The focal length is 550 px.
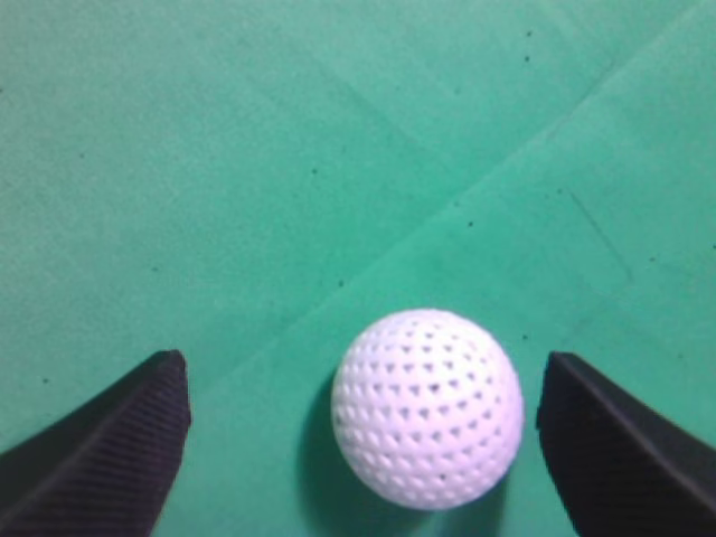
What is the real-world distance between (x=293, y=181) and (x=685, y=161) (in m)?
0.11

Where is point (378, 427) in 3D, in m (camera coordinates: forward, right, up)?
(0.100, 0.004, -0.032)

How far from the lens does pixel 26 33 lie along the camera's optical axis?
0.393 ft

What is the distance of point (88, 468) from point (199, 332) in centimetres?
5.1

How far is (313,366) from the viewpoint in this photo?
0.14 m

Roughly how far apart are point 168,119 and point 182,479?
8.4 centimetres

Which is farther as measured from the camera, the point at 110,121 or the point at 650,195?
the point at 650,195

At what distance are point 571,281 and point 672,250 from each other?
0.03 meters

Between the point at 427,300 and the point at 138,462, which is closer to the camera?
the point at 138,462

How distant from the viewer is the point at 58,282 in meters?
0.12

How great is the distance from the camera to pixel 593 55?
0.15m

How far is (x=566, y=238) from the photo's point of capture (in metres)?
0.15

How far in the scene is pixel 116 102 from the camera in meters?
0.12

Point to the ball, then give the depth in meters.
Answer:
(427, 410), 0.098 meters

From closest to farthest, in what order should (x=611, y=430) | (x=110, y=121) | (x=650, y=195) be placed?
(x=611, y=430) < (x=110, y=121) < (x=650, y=195)

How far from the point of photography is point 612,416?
91 mm

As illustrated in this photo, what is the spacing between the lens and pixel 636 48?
15.0 centimetres

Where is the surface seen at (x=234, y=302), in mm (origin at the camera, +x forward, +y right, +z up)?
(131, -29, -13)
